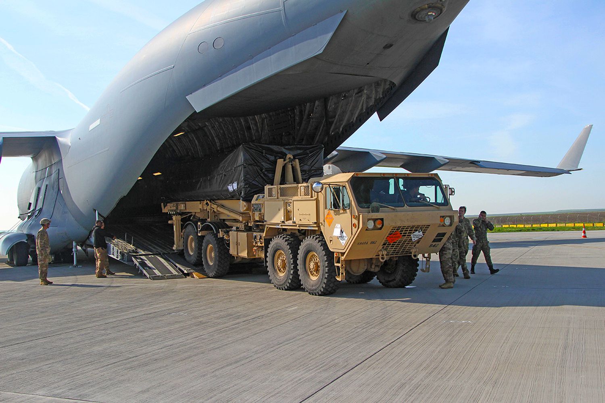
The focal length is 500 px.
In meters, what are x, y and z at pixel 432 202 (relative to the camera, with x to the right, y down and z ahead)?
(2.36, 0.03, 9.10)

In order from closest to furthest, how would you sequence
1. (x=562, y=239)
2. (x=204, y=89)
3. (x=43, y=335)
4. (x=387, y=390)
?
1. (x=387, y=390)
2. (x=43, y=335)
3. (x=204, y=89)
4. (x=562, y=239)

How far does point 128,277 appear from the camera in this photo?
12945 millimetres

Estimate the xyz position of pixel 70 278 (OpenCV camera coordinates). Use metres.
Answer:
(-5.96, 1.99, 12.90)

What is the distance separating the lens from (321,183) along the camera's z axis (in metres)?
8.41

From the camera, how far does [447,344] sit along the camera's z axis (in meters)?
5.41

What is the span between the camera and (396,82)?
1061 cm

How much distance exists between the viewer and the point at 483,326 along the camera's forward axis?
6.19m

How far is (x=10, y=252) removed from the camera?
16188 millimetres

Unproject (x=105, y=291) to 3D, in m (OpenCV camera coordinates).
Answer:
(-4.04, 1.86, 10.31)

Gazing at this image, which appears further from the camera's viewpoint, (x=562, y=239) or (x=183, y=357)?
(x=562, y=239)

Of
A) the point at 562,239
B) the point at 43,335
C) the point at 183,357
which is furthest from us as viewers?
the point at 562,239

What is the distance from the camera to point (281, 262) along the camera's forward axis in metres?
9.79

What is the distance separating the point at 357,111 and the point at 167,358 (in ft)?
26.1

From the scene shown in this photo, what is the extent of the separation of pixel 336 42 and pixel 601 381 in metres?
6.55

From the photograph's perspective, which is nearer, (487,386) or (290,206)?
(487,386)

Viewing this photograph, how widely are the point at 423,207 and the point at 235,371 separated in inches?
207

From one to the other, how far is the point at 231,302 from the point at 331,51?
4723 mm

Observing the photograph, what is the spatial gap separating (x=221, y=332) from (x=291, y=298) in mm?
2573

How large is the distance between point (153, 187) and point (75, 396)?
12155 mm

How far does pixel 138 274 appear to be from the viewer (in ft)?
44.1

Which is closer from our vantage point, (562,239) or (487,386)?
(487,386)

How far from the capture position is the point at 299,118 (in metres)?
11.9
